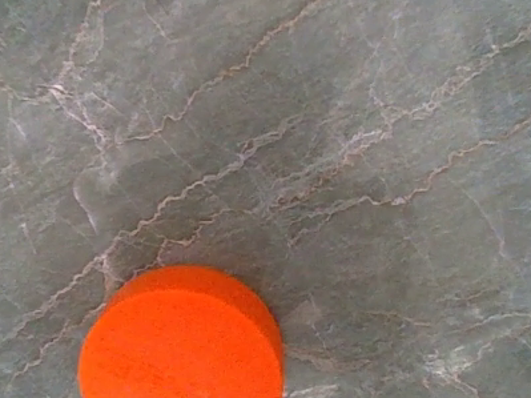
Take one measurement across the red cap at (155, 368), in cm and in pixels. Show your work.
Actual span ≈ 4.9 cm
Opposite edges: (79, 368), (281, 368)
Span in pixels = 281 - 79 = 202 px
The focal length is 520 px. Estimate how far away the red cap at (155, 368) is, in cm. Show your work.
Distance = focal length · actual span / span in pixels = 520 · 4.9 / 202 = 12.6 cm
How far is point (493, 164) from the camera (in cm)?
12.0
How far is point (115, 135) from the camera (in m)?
0.127
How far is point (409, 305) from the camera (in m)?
0.133
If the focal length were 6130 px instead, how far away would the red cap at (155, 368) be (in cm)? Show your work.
Distance = focal length · actual span / span in pixels = 6130 · 4.9 / 202 = 148.7 cm
